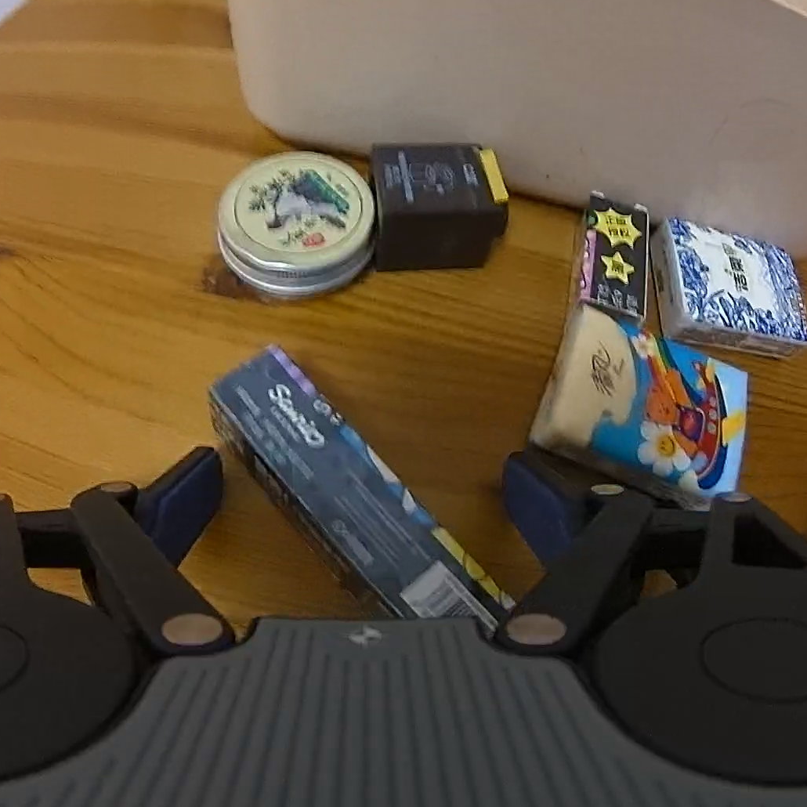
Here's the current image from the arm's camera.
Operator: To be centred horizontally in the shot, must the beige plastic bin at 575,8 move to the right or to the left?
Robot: Left
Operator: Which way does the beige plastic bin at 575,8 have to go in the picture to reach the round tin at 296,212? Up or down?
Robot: Down
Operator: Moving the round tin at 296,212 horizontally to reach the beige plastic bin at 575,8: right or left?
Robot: Right
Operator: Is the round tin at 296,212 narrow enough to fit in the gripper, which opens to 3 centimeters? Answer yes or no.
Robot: No
